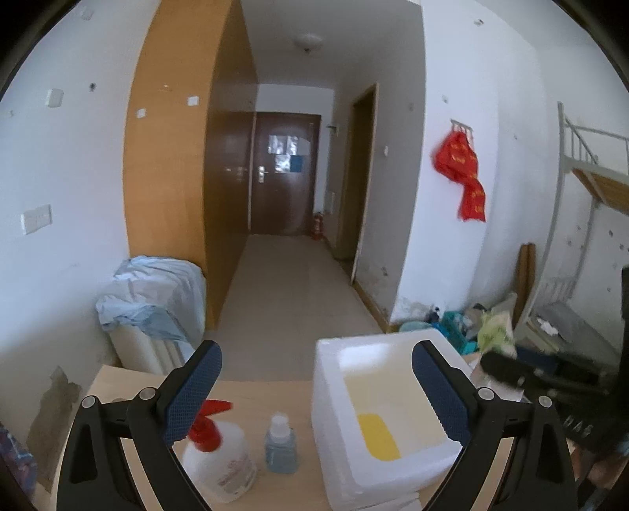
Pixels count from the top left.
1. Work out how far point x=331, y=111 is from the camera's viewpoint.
3.215 metres
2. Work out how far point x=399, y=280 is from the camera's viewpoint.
1.566 metres
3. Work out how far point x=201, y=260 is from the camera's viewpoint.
1.398 metres
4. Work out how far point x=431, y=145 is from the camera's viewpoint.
1.201 metres
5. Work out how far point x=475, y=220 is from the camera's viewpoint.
1.443 metres
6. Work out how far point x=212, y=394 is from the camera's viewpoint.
0.349 metres
